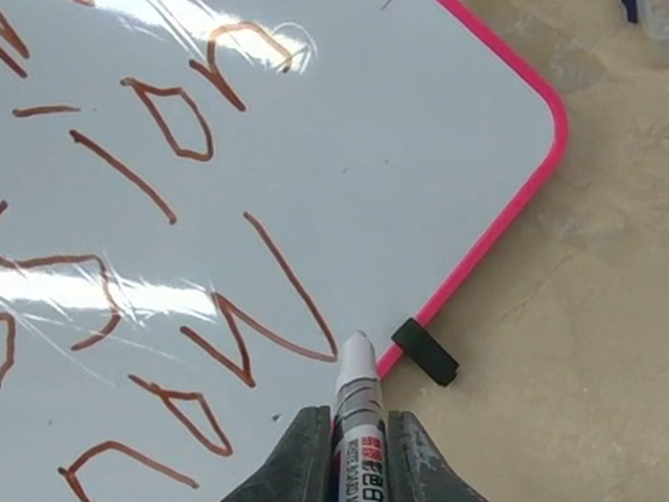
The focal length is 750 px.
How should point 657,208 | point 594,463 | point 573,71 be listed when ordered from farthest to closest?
1. point 573,71
2. point 657,208
3. point 594,463

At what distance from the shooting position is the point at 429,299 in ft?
1.07

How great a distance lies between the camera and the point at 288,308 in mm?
323

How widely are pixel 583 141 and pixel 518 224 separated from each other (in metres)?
0.05

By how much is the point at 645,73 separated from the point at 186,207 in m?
0.22

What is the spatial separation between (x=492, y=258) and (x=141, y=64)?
0.18 meters

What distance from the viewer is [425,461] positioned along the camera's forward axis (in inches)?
4.28

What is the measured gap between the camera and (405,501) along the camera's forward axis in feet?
0.31

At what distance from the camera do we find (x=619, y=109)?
0.35 metres

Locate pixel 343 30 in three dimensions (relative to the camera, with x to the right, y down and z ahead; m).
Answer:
(0.004, -0.092, 0.318)

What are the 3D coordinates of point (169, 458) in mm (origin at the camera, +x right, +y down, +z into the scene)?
(-71, 90, 323)

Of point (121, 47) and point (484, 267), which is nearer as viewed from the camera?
point (121, 47)

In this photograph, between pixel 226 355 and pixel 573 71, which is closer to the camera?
pixel 226 355

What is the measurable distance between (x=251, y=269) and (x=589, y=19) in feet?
0.69

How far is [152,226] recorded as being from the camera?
1.041 ft

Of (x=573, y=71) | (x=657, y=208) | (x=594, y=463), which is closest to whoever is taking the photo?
(x=594, y=463)

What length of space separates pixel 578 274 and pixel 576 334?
0.03 m

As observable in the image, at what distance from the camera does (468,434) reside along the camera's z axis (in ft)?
1.09

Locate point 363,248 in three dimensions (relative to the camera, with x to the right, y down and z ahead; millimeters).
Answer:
(13, -1, 324)

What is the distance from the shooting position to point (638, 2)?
33.8 cm

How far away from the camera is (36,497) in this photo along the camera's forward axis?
1.048 feet

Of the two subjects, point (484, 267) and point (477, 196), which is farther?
point (484, 267)

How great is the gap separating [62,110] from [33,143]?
0.02 metres
